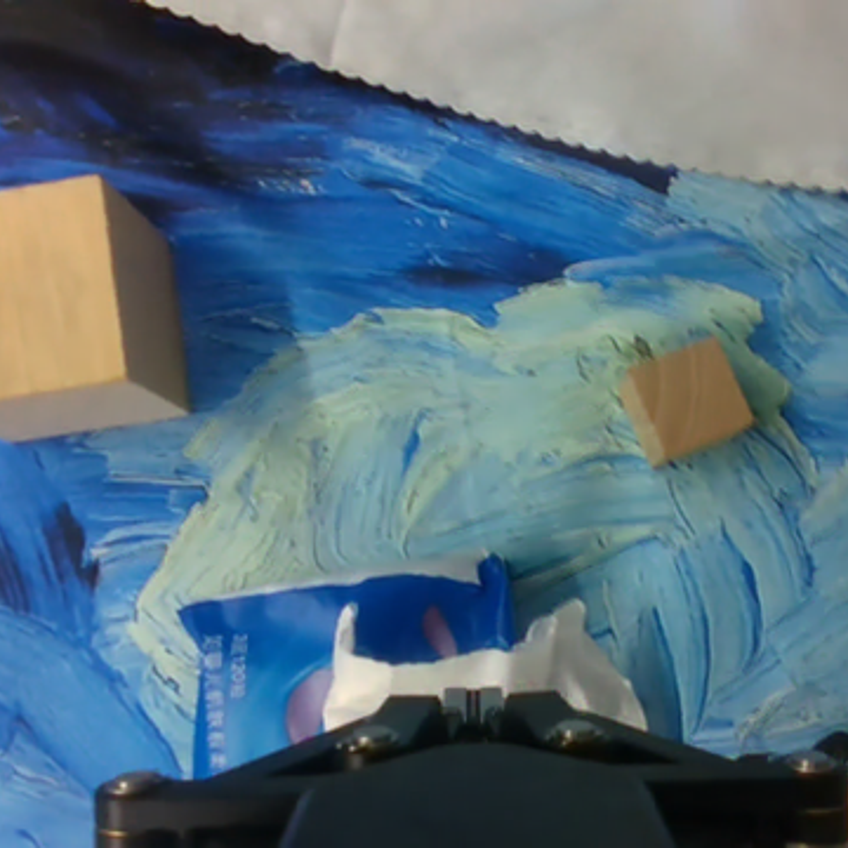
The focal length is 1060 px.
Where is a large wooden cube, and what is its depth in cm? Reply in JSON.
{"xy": [43, 326], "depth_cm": 29.0}
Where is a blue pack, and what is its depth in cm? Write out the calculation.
Pixel: (434, 608)
Endpoints: (202, 689), (512, 630)
Span in pixels = sqrt((512 - 202)**2 + (689 - 630)**2) = 316 px
Physical span ~ 8.5 cm
Distance = focal length * physical span / span in pixels = 1060 * 8.5 / 316 = 28.5 cm
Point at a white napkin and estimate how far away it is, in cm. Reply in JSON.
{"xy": [561, 663], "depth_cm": 29.0}
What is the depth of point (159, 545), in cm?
33.5
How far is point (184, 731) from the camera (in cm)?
32.5
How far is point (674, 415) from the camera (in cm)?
31.5
